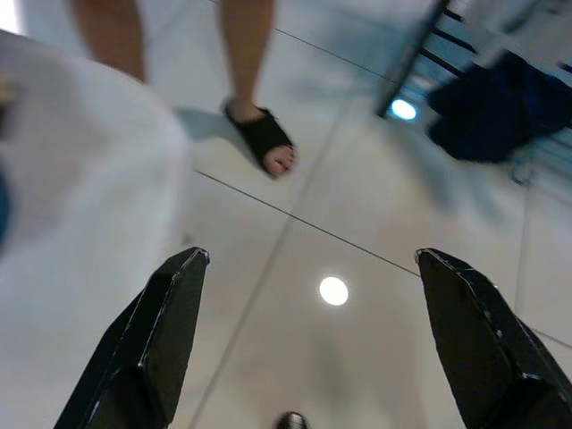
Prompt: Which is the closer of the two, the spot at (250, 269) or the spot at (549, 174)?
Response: spot at (250, 269)

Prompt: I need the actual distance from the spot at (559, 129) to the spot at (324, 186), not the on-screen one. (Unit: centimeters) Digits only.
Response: 63.2

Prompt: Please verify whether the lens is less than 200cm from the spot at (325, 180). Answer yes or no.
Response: Yes.

